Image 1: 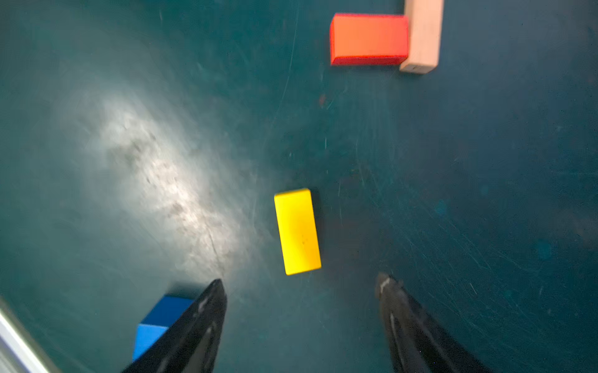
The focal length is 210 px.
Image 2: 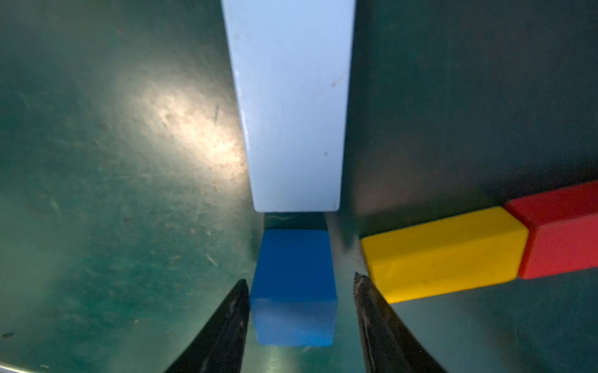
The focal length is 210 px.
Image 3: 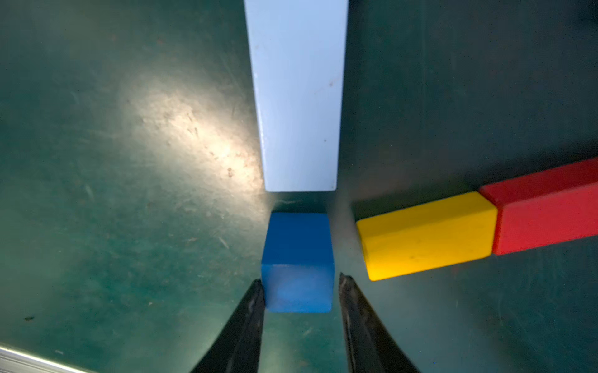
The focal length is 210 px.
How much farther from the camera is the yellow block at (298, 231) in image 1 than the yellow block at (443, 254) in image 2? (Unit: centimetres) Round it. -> 9
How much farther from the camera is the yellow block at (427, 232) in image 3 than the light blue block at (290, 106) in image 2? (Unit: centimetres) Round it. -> 4
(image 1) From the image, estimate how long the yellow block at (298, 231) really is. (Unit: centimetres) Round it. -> 6
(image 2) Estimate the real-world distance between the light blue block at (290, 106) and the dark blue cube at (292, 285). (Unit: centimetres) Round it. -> 6
